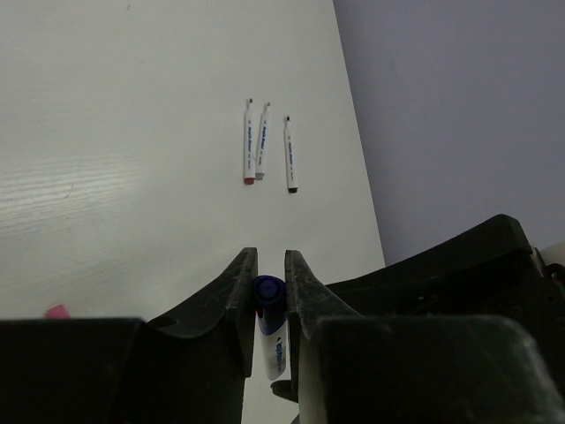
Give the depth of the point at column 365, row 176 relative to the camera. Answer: Maybe 68.9cm.
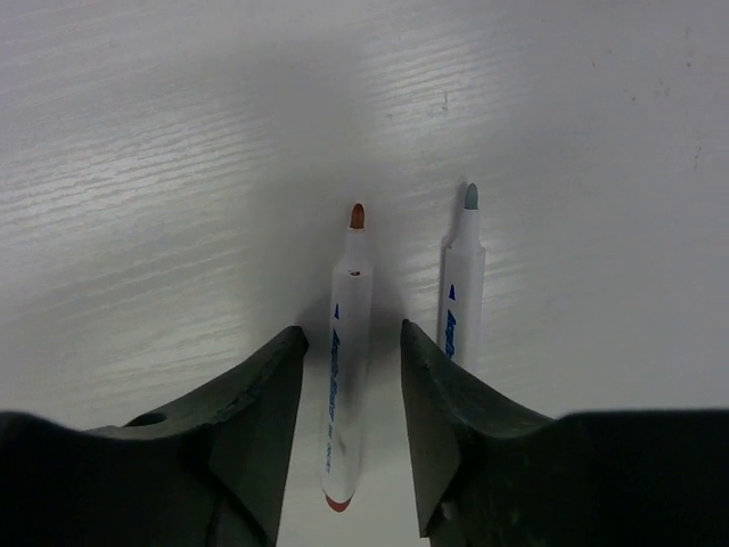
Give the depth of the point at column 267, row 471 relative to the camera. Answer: Maybe 9.4cm.
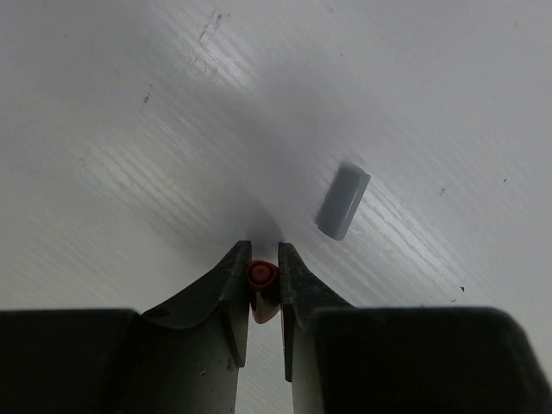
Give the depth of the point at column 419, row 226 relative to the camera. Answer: Maybe 15.3cm.
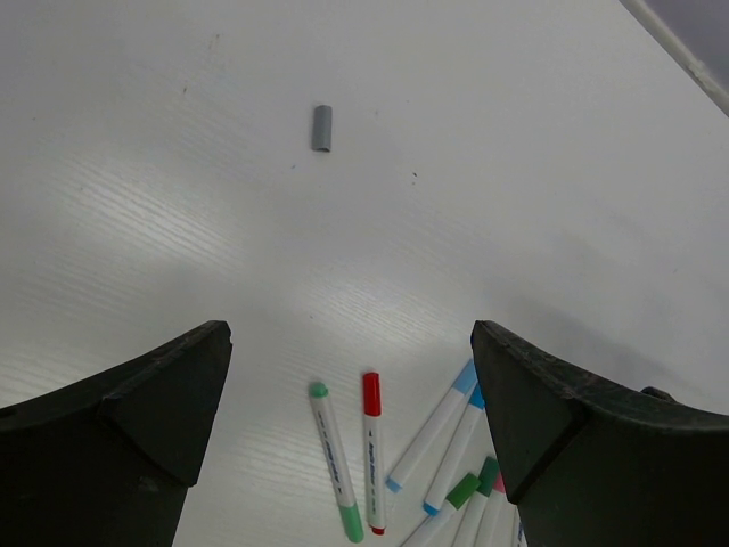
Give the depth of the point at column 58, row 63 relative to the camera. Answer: Maybe 25.3cm.
